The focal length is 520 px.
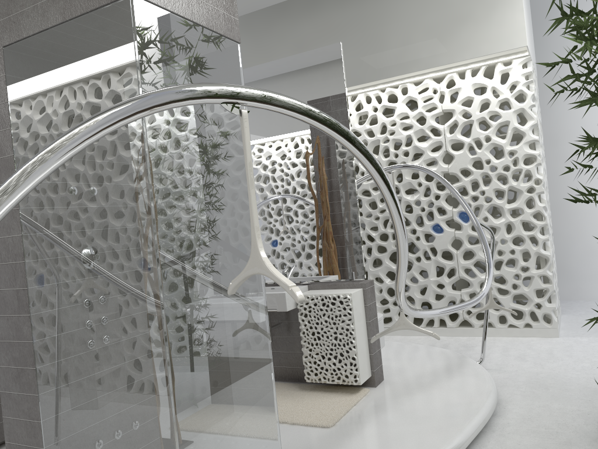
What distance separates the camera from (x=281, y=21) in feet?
21.8

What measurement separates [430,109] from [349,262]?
3.02m

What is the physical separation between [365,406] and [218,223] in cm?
205

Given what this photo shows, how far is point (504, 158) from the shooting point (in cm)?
585

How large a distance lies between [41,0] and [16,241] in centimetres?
116

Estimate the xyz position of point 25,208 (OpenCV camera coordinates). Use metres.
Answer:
(-1.34, -0.08, 2.55)

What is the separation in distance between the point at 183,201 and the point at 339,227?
88.8 inches

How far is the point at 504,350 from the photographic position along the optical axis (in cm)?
540

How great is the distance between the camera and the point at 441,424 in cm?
334

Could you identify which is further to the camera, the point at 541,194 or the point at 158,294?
the point at 541,194

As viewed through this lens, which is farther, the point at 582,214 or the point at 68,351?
the point at 582,214

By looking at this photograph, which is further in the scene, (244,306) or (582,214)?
(582,214)

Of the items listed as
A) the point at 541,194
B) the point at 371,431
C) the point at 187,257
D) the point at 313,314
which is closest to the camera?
the point at 187,257

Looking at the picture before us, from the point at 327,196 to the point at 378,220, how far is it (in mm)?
2335

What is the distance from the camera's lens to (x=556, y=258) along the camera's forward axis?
769cm

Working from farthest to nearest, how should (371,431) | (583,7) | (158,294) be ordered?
1. (583,7)
2. (371,431)
3. (158,294)

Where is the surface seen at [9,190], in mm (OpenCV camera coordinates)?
(-728, -84, 1301)

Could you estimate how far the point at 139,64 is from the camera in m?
2.16

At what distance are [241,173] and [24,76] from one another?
3.74 ft

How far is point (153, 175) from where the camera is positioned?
7.13ft

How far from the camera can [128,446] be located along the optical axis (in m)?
2.29

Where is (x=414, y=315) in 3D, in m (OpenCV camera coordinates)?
(0.77, 0.61, 3.44)

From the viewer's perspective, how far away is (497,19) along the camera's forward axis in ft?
17.9
